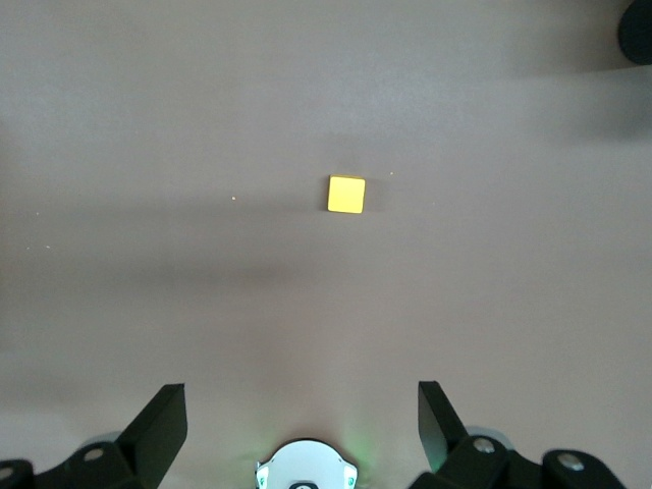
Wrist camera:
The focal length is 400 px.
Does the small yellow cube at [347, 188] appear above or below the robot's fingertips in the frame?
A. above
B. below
A
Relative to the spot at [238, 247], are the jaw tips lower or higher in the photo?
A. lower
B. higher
A
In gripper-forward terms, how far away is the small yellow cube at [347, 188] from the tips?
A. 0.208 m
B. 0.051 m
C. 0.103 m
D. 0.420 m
D
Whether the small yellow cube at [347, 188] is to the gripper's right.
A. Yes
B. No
A
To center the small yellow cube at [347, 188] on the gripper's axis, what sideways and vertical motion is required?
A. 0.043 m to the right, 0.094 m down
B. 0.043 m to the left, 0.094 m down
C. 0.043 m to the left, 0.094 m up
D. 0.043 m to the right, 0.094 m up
D
